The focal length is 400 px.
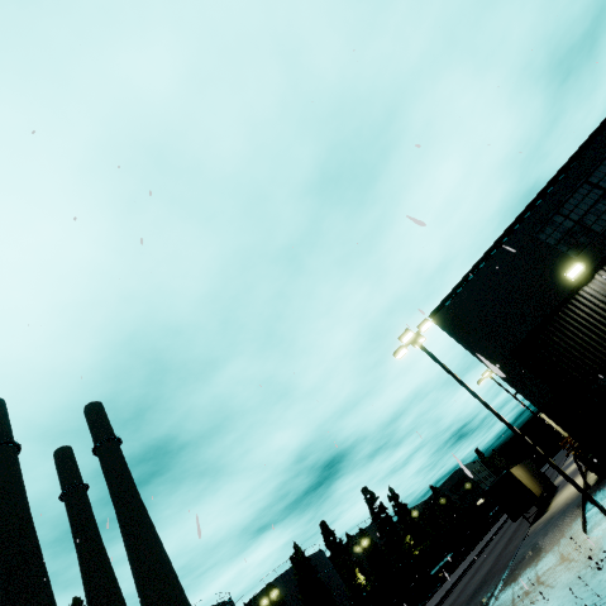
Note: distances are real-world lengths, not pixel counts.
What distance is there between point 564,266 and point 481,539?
2974 inches

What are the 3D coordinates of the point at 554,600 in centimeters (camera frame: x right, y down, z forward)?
(720, 855, 1190)

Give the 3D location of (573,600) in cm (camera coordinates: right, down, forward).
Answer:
(695, 767, 1070)

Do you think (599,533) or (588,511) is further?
(588,511)

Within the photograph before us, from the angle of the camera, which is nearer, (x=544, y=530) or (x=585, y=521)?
(x=585, y=521)

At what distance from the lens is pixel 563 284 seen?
12.6 metres

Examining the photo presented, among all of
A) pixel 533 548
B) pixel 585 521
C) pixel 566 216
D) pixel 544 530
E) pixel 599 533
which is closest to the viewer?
pixel 566 216

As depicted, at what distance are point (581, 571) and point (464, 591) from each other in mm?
23660

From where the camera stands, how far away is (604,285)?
39.6 feet

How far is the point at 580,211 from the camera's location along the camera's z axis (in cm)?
1296

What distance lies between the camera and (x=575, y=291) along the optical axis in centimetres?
1243

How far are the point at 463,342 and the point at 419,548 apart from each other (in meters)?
78.0

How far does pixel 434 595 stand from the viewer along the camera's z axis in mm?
46006

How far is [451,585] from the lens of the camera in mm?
40727

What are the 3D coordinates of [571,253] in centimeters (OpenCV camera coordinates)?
(825, -152, 1284)

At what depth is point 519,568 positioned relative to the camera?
19763mm

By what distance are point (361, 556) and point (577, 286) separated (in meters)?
78.9

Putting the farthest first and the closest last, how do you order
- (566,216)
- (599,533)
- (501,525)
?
1. (501,525)
2. (599,533)
3. (566,216)

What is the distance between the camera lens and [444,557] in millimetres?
58466

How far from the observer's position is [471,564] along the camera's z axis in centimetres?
4566

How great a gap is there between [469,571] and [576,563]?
34.9 m

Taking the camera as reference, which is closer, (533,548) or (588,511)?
(588,511)

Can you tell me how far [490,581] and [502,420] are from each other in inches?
607
